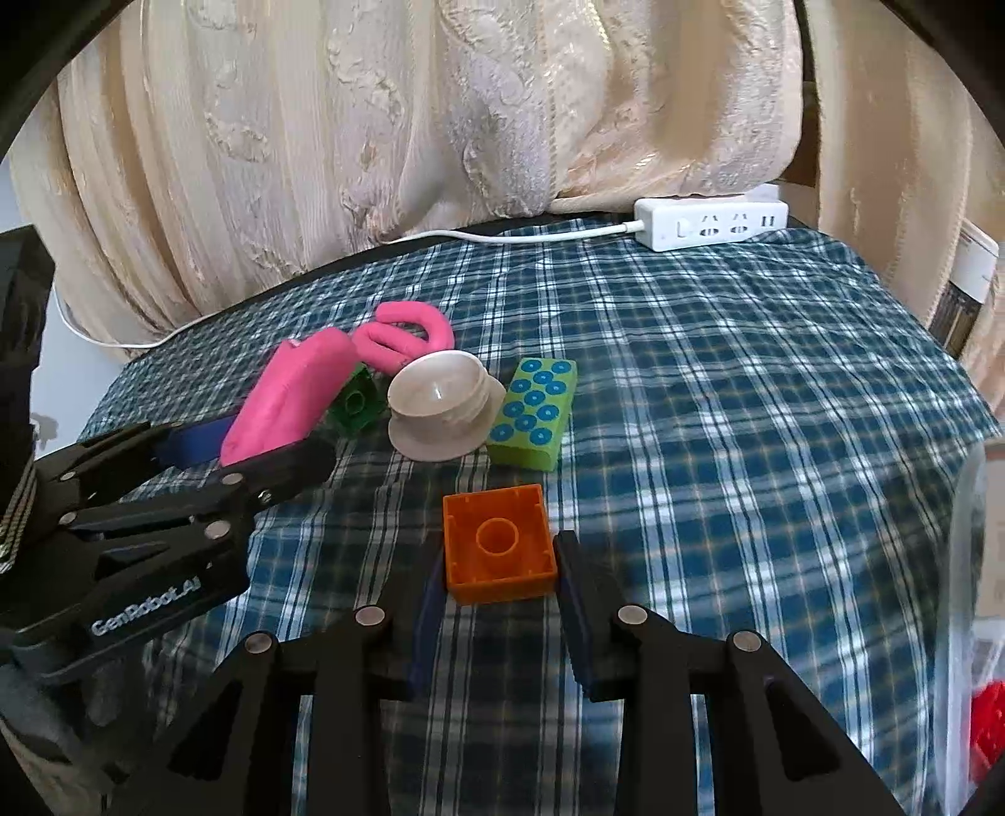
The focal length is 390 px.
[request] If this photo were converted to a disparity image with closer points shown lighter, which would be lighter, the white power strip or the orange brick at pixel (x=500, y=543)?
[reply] the orange brick
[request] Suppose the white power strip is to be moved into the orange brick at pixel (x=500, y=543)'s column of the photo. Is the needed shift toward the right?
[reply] no
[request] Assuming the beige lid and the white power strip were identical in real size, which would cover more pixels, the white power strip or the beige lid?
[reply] the beige lid
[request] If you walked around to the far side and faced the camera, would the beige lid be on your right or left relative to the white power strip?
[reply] right
